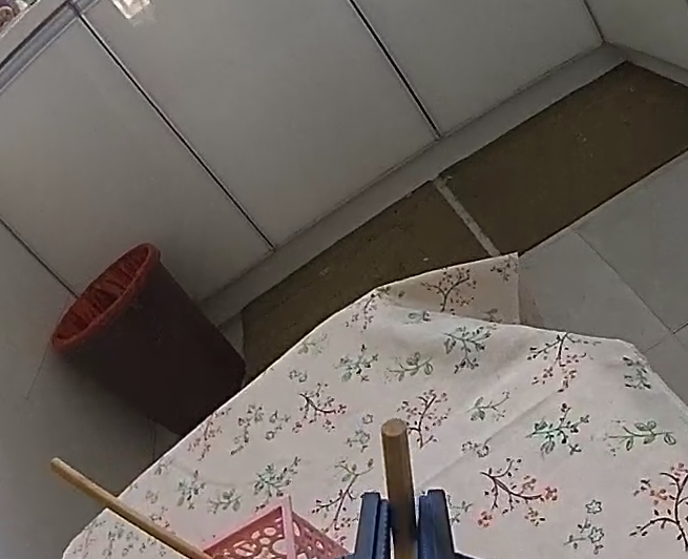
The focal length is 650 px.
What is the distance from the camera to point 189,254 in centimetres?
129.8

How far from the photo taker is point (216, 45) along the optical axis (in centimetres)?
110.2

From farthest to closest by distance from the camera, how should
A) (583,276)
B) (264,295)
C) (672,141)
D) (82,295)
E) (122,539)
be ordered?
(264,295), (82,295), (672,141), (583,276), (122,539)

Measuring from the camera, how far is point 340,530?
1.442 ft

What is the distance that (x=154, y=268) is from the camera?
1081 millimetres

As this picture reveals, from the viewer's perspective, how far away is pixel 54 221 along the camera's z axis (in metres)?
1.21

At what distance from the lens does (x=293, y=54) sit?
1131mm

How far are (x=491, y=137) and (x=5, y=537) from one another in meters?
1.12

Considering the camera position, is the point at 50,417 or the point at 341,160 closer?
the point at 50,417

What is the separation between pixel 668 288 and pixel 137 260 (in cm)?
91.2

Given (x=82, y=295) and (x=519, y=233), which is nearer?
(x=519, y=233)

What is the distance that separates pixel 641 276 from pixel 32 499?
92.8 cm

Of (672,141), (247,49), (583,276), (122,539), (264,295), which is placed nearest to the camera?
(122,539)

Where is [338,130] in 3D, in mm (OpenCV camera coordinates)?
(-13, -285, 1221)

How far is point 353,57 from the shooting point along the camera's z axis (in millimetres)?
1150

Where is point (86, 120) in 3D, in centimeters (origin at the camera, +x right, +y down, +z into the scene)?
(-48.3, -30.6, 112.6)

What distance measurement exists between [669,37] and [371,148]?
1.954 ft

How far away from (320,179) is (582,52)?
589 millimetres

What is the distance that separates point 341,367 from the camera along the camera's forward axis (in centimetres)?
56.8

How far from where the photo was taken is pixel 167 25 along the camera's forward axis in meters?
1.07

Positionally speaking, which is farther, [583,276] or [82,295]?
[82,295]

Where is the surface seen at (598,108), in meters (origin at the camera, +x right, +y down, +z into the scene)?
(0.483, -0.343, 1.163)

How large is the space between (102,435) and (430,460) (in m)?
0.85
